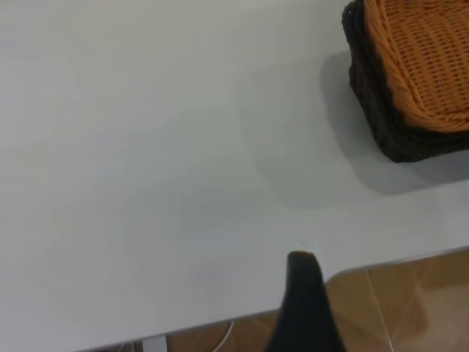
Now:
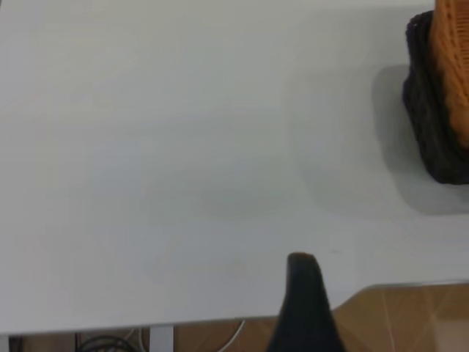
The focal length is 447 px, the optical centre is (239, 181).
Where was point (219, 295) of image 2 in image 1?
[195, 303]
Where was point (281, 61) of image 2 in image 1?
[228, 62]
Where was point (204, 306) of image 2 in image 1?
[181, 317]
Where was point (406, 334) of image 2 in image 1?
[393, 308]
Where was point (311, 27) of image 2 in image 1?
[253, 25]
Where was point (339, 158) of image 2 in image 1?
[296, 151]
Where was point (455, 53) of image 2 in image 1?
[388, 37]
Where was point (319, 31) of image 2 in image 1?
[262, 28]
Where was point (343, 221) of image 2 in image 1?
[307, 213]
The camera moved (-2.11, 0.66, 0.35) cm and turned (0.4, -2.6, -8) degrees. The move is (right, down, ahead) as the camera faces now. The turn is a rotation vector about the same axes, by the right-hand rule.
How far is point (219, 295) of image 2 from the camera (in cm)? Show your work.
Same point in image 1: (195, 303)
Lens distortion: small
Corrected for the turn = (195, 303) rotated by (-0.4, 2.6, 8) degrees = (199, 300)
Parallax in x = 199 - 219 = -20 px
Pixels from centre = 199 - 239 = -40 px
Depth = (focal length × move right - pixels from centre × move ahead) / parallax = (447 × (-2.11) - (-40) × 0.35) / (-20) = (-943.17 - (-14)) / (-20) = -929.17 / (-20) = 46.5 cm
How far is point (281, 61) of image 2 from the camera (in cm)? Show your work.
Same point in image 1: (228, 62)
Lens distortion: small
Corrected for the turn = (228, 62) rotated by (-0.4, 2.6, 8) degrees = (265, 66)
Parallax in x = 265 - 281 = -16 px
Pixels from centre = 265 - 239 = 26 px
Depth = (focal length × move right - pixels from centre × move ahead) / parallax = (447 × (-2.11) - 26 × 0.35) / (-16) = (-943.17 - 9.1) / (-16) = -952.27 / (-16) = 59.5 cm
